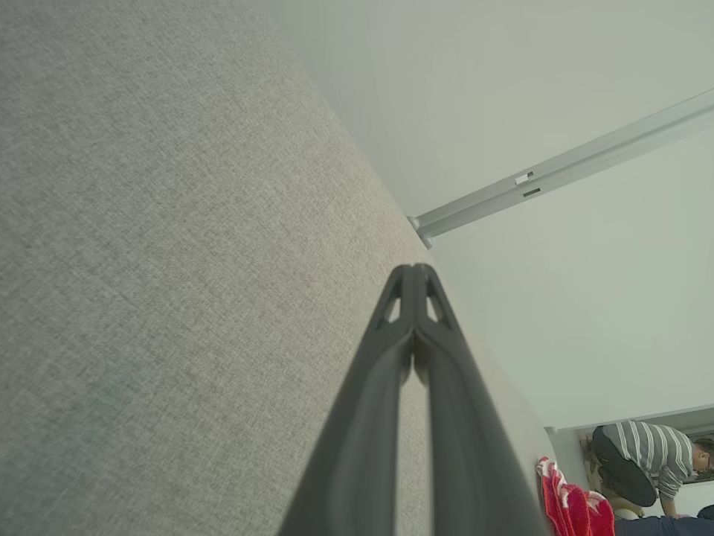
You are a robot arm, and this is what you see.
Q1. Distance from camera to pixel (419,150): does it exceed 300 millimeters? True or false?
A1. True.

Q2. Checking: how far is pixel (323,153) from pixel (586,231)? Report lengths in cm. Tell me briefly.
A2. Measured in 3D, the distance from pixel (323,153) to pixel (586,231) is 62.5 centimeters.

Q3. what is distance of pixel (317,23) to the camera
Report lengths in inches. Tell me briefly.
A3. The distance between the lens and pixel (317,23) is 21.4 inches.

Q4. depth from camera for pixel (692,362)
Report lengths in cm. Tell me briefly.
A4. The camera is separated from pixel (692,362) by 84.7 centimeters.

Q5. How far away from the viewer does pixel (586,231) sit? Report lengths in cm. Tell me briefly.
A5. From the viewpoint of this photo, pixel (586,231) is 68.3 centimeters away.

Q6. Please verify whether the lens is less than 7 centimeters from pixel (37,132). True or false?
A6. False.

